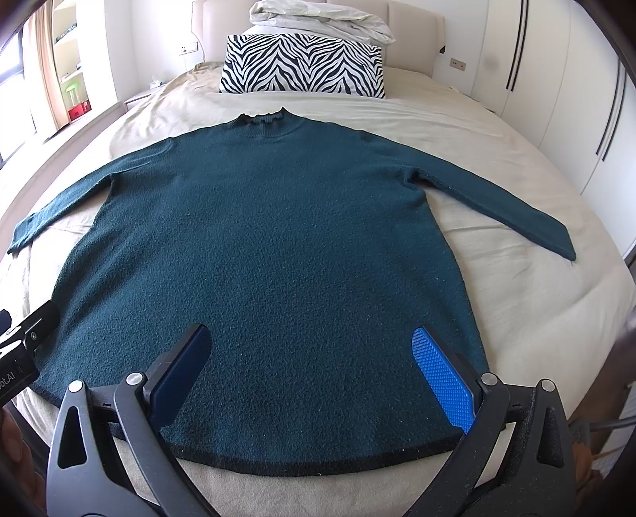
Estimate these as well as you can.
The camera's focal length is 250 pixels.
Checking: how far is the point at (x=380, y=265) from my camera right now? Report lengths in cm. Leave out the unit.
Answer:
31.5
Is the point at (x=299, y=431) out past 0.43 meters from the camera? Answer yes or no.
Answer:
no
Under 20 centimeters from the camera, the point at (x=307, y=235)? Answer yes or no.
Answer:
no
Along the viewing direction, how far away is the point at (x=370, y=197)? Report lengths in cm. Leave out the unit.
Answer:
39.0
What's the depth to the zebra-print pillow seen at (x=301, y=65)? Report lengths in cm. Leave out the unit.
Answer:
68.2
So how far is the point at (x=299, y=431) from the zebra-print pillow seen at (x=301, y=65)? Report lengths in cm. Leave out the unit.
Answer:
97.3
